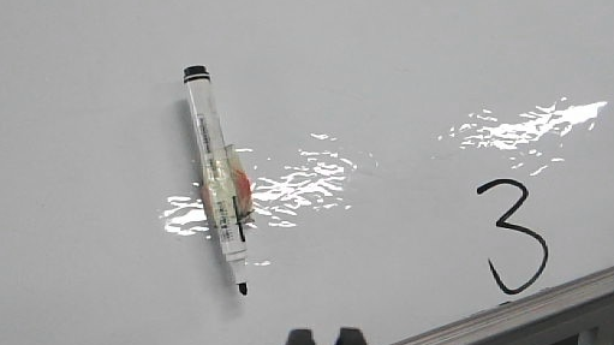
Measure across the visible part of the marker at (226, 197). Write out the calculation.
True size ≈ 13.3 cm
Opposite edges: (206, 69), (242, 293)
Size in the image = √((242 - 206)² + (293 - 69)²) = 227 px
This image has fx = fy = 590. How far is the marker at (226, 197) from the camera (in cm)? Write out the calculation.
Distance from the camera = focal length × true size / size in the image = 590 × 13.3 / 227 = 34.6 cm
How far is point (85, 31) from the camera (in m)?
0.350
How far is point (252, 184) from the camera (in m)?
0.372
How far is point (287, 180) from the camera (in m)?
0.380
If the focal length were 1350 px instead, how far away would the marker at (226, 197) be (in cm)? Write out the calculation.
Distance from the camera = focal length × true size / size in the image = 1350 × 13.3 / 227 = 79.1 cm
